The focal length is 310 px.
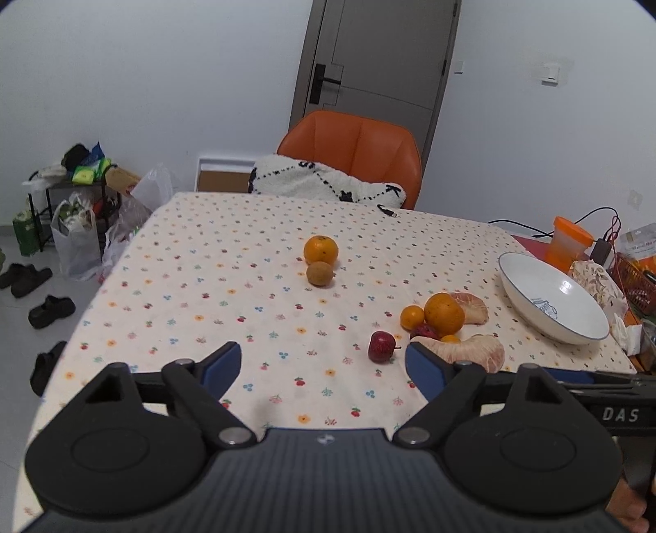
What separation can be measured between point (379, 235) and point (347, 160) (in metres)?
0.580

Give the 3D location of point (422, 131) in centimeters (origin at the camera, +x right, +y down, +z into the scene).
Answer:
(56.9, -84.4, 160.7)

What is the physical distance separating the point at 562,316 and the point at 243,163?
1.545 metres

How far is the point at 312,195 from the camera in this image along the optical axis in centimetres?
82.7

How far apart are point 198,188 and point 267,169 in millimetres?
822

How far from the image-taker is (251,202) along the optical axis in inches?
18.28

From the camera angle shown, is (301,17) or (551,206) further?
(301,17)

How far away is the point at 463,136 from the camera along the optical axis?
135.6 centimetres

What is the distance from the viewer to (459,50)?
127.1 cm

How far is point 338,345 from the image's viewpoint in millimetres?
240

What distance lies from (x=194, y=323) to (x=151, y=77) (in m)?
1.607

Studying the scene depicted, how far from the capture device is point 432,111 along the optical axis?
5.061ft

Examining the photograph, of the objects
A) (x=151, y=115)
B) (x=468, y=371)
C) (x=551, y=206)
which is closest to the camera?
(x=468, y=371)

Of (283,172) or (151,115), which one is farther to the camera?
(151,115)

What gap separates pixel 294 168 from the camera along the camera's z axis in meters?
0.821

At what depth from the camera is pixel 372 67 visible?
1.355 meters

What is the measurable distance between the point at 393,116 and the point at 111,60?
1.625m

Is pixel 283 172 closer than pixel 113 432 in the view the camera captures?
No

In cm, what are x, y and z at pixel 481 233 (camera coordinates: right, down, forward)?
(30.8, -8.1, 55.1)

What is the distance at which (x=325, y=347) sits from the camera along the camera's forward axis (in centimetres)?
23.5

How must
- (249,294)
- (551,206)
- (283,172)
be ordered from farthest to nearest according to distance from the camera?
(551,206) > (283,172) > (249,294)

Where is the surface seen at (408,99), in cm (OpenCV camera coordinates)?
(46.6, -98.9, 148.5)

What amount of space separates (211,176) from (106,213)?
0.637 meters
